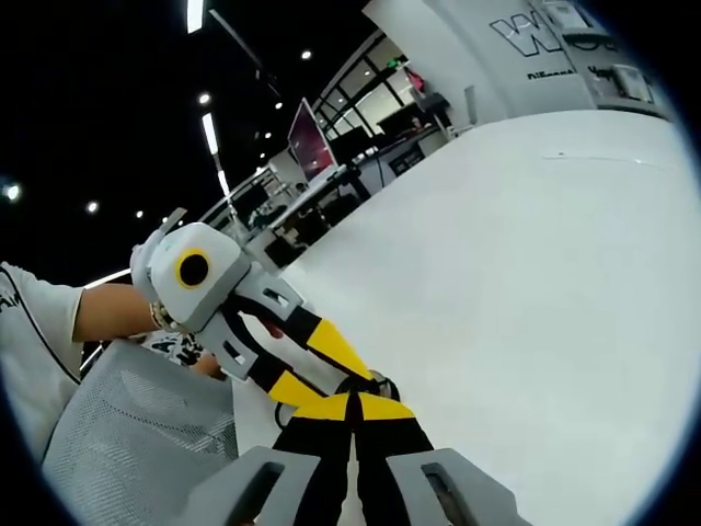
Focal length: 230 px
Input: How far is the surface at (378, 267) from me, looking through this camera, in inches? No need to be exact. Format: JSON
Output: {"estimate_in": 11}
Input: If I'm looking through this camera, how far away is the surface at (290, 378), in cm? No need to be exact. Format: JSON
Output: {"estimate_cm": 13}
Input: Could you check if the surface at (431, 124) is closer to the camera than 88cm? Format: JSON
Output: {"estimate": false}
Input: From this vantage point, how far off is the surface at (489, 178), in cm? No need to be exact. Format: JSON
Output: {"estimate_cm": 29}
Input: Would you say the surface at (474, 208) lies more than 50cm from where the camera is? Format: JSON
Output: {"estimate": false}
